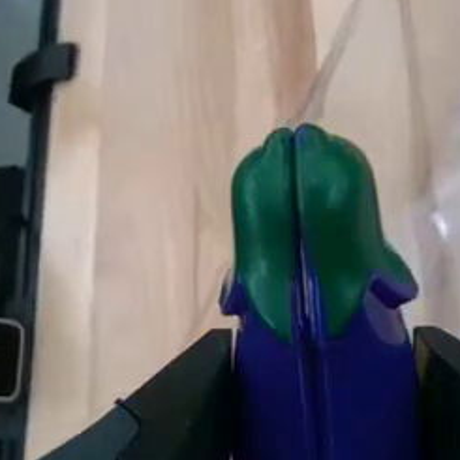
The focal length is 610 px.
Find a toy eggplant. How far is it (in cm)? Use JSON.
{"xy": [306, 350], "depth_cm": 8.1}
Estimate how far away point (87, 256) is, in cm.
33.4
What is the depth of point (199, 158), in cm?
31.2
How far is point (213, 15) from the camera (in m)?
0.333
